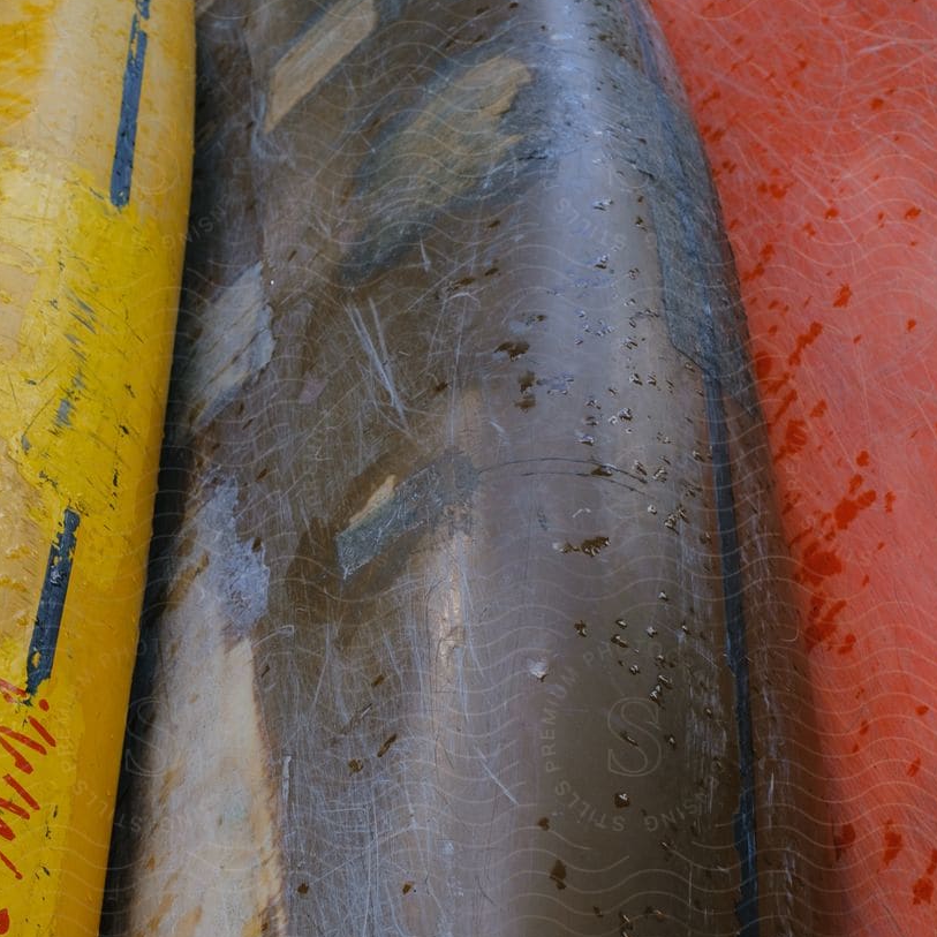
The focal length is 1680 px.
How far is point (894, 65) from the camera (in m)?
1.106
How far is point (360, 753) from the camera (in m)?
0.910
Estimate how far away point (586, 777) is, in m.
0.823
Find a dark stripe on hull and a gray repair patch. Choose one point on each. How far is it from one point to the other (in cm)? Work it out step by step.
Dark stripe on hull: at (51, 603), depth ~ 100.2 cm
Gray repair patch: at (227, 346), depth ~ 121.9 cm
Offset in the image plane ~ 21.1 cm
Depth offset = 121.9 - 100.2 = 21.7 cm
Distance = sqrt(offset in the image plane**2 + depth offset**2) = sqrt(21.1**2 + 21.7**2) = 30.3 cm
